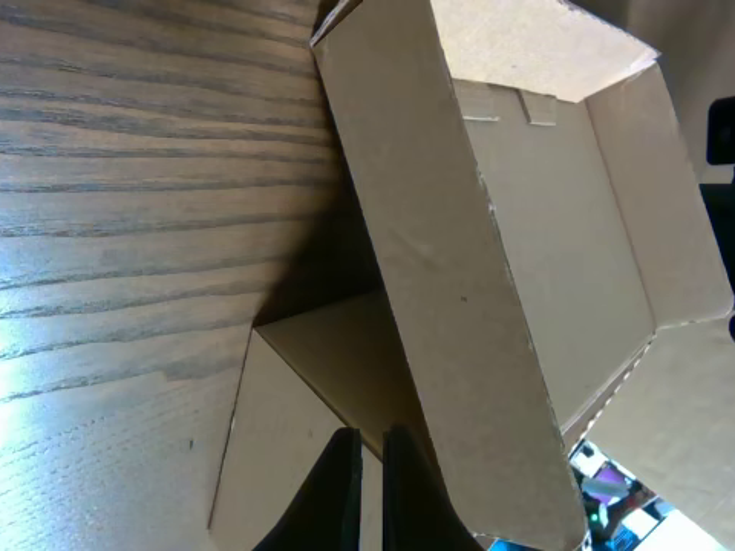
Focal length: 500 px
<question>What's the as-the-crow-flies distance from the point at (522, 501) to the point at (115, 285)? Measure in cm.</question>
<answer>Estimated: 11.4 centimetres.</answer>
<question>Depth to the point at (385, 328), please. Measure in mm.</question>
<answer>I'd estimate 200 millimetres.</answer>
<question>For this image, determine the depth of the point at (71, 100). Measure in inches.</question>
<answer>That's 3.9 inches.</answer>
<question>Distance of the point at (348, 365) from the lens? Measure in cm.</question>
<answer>Roughly 17.5 centimetres from the viewpoint.</answer>
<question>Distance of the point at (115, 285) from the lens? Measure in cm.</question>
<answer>About 13.1 centimetres.</answer>
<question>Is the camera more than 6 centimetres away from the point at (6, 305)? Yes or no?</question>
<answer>Yes</answer>
